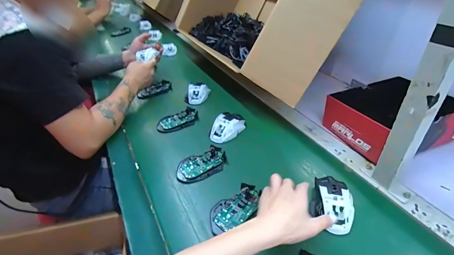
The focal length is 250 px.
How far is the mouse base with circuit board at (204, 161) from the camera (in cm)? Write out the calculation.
Opposite edges: (176, 178), (225, 153)
Actual size ≈ 12.0 cm
Size in pixels = √((225 − 176)² + (178 − 153)²) = 55 px
Depth = focal length × actual size / size in pixels = 250 × 12.0 / 55 = 54.5 cm
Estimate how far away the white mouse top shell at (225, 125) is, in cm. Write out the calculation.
Opposite edges: (211, 127), (245, 127)
Actual size ≈ 8.6 cm
Size in pixels = 245 − 211 = 34 px
Depth = focal length × actual size / size in pixels = 250 × 8.6 / 34 = 63.2 cm
